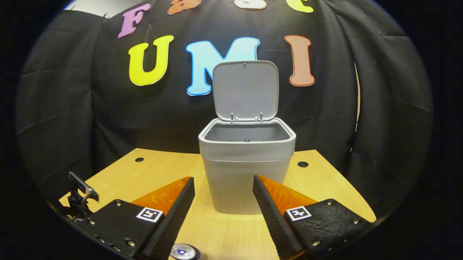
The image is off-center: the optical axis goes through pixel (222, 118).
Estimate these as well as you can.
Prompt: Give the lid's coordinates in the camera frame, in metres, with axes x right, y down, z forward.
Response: (0.064, -0.092, 0.383)

